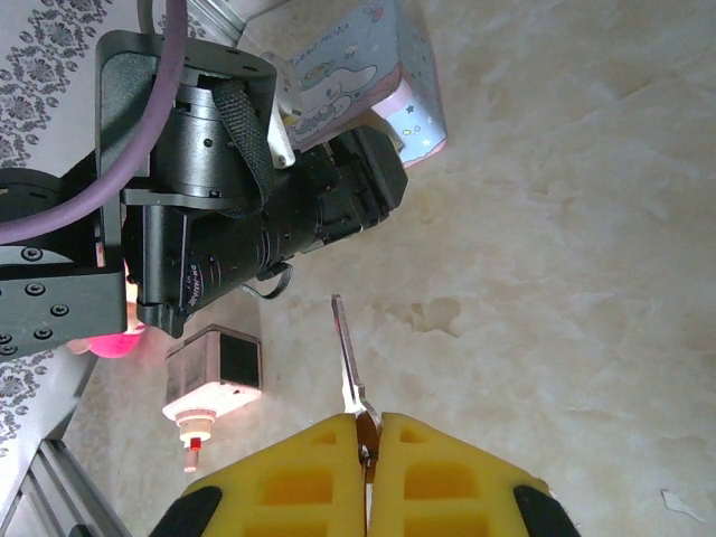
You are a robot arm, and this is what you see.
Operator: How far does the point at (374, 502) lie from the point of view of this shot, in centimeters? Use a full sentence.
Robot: The camera is separated from the point at (374, 502) by 6.1cm.
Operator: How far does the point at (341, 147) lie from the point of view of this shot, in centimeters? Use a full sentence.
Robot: The camera is separated from the point at (341, 147) by 28.1cm.
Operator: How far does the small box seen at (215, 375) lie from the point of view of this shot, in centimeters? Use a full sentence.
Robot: The camera is separated from the small box seen at (215, 375) by 35.2cm.
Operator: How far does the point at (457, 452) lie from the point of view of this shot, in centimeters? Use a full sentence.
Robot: The camera is separated from the point at (457, 452) by 7.4cm.
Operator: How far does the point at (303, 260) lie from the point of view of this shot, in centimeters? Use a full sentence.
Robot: The camera is separated from the point at (303, 260) by 41.9cm.
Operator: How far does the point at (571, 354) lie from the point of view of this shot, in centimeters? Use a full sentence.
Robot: The camera is separated from the point at (571, 354) by 24.4cm.
